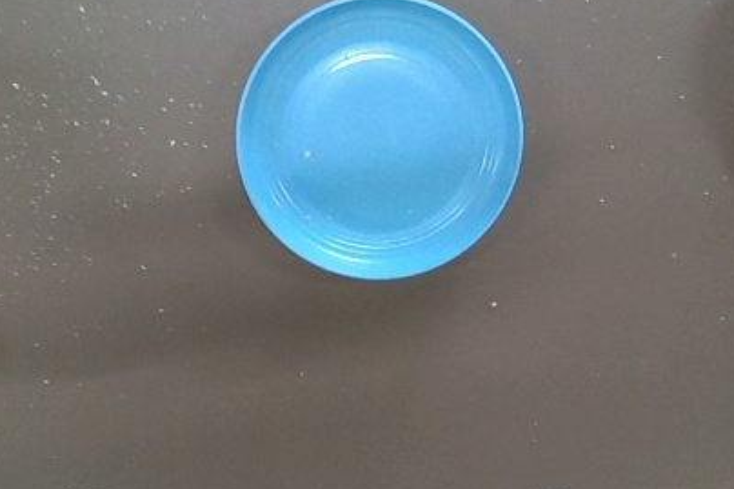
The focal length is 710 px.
[INFO] the blue plate at (380,128) z-depth: 50 centimeters
[INFO] the blue plate at (380,128) breadth: 20 centimeters
